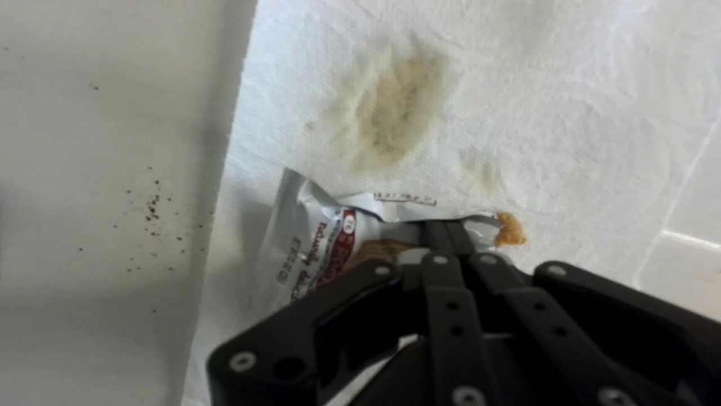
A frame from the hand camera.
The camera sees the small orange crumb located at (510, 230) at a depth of 16.9 centimeters.
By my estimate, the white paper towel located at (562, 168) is 16.7 centimeters from the camera.
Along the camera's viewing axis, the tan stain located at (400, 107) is 15.5 centimeters out.
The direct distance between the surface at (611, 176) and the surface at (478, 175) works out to 5.7 centimeters.
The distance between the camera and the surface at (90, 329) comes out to 17.0 centimeters.
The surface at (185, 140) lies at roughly 15.4 centimeters from the camera.
